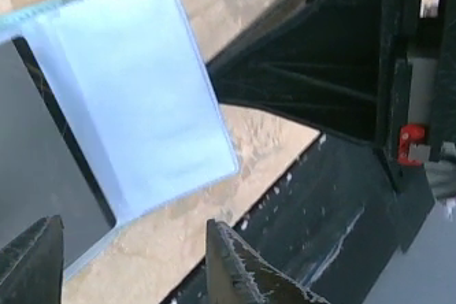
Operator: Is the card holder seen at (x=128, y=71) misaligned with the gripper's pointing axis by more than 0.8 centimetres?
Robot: yes
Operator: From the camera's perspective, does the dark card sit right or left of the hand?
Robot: left
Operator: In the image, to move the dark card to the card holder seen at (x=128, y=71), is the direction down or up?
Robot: up
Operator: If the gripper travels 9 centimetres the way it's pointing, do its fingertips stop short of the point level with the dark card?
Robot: no
